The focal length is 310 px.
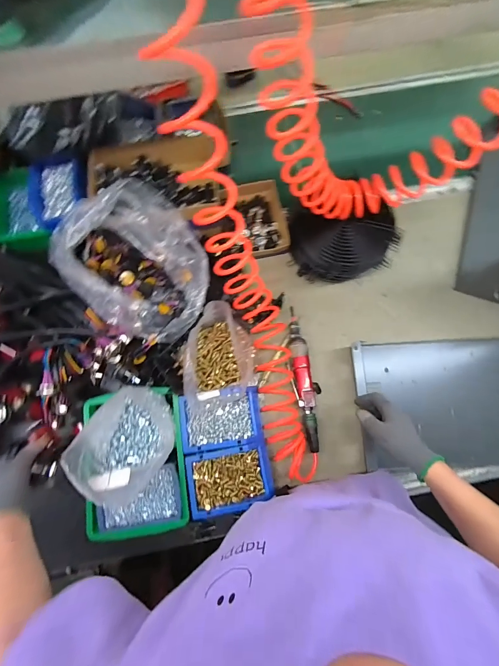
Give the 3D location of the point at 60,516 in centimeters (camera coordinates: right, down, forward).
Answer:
(-35.6, 34.7, 58.5)

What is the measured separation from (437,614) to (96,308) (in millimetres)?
603

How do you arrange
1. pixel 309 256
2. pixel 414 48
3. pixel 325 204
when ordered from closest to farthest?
pixel 325 204, pixel 309 256, pixel 414 48

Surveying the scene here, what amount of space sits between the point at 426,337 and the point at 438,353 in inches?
2.15

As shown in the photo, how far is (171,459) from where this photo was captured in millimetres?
564

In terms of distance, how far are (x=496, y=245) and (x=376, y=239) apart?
38.4 centimetres

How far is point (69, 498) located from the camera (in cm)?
59.5

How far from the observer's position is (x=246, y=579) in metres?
0.27

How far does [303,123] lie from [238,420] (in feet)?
1.67

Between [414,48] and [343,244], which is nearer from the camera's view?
[343,244]

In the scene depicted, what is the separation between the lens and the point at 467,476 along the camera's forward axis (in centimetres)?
61.6

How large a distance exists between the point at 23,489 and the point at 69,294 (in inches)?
13.62

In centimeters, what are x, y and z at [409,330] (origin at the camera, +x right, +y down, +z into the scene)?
(37.1, -0.6, 71.7)

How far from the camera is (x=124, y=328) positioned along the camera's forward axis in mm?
611

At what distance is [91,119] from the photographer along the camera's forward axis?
655mm

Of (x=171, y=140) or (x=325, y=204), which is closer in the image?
(x=325, y=204)

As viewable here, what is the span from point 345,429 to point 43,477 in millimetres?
575

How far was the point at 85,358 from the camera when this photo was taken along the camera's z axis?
2.050 feet

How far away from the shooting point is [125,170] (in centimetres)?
68.1

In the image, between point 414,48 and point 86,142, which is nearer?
point 86,142

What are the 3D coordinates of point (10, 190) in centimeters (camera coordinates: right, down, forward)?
(-56.2, -33.4, 72.9)

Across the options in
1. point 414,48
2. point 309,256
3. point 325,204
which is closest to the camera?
point 325,204

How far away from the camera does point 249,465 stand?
0.59m
